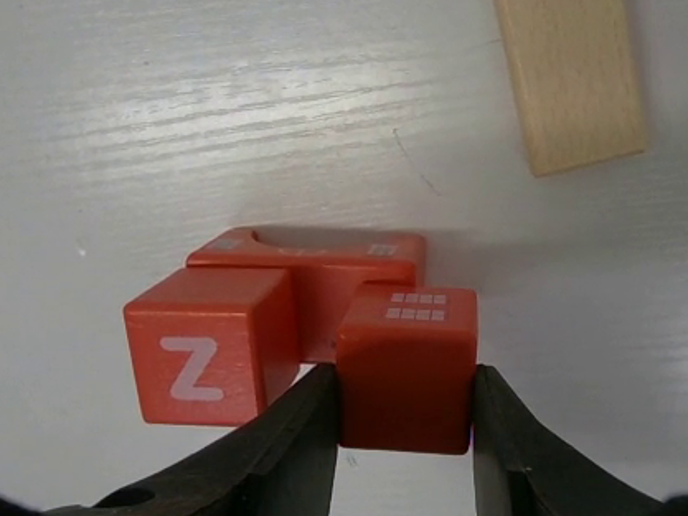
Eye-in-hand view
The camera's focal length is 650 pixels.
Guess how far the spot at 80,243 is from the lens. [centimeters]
21.1 centimeters or so.
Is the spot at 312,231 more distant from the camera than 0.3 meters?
no
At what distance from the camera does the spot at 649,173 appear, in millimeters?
Depth: 168 millimeters.
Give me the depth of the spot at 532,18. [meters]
Around 0.152 meters.
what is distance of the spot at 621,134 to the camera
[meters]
About 0.154 meters from the camera.
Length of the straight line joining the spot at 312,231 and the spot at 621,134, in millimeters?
90 millimeters or so.
